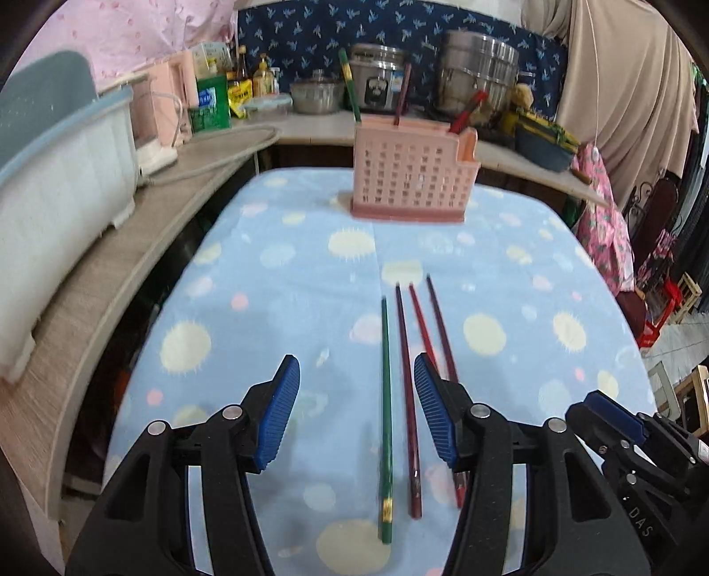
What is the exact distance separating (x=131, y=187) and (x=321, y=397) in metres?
0.375

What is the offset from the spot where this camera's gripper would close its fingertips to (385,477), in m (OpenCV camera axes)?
(0.023, 0.113, 0.043)

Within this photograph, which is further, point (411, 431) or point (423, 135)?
point (423, 135)

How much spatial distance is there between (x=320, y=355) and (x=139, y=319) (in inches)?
18.75

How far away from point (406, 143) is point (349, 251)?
161 millimetres

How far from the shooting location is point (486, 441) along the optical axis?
0.190 ft

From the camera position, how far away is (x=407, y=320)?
0.914 feet

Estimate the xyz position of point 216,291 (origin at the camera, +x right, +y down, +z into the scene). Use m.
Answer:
(-0.164, 0.005, 0.291)

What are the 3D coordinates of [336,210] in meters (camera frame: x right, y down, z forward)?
(-0.029, -0.121, 0.415)

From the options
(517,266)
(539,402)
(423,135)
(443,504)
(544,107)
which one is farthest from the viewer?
(544,107)

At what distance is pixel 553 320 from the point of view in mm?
283

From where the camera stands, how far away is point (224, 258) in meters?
0.327

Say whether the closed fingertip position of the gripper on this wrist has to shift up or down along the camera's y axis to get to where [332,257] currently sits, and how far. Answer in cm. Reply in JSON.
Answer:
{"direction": "up", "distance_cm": 7.2}

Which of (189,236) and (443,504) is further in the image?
(189,236)

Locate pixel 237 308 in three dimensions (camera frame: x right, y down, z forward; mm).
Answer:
(-129, 23, 277)

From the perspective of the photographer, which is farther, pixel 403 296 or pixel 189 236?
pixel 189 236

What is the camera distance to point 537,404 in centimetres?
21.2

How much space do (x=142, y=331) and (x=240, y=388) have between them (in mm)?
403

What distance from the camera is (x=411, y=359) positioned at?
0.816 ft

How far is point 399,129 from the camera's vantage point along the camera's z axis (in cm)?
30.1

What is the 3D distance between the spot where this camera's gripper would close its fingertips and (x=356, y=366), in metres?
0.118

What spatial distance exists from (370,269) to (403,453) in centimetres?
20.9

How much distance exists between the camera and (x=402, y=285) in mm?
311

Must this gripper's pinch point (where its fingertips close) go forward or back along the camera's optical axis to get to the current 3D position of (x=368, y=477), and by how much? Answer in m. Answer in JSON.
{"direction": "forward", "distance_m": 0.044}

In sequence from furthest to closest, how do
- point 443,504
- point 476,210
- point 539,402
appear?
point 476,210 > point 539,402 > point 443,504

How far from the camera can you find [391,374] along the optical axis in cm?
23.8

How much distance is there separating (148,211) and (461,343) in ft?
1.453
